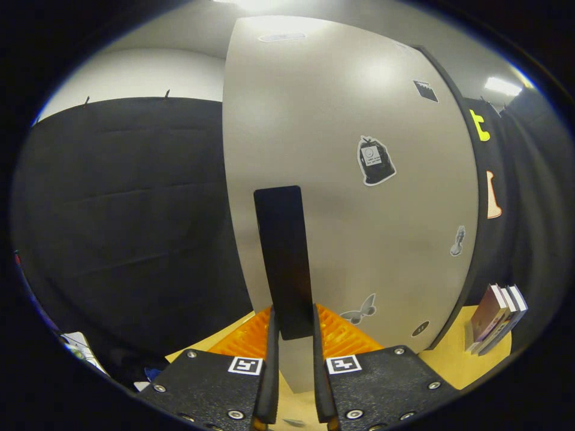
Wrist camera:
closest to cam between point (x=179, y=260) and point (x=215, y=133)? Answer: point (x=179, y=260)
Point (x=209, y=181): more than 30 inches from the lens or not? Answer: yep
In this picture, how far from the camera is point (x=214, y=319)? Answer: 37.2 inches
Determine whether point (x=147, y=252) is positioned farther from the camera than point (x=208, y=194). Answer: nope
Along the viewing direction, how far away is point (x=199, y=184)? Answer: 38.9 inches
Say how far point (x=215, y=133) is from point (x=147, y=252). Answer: 34.2 inches
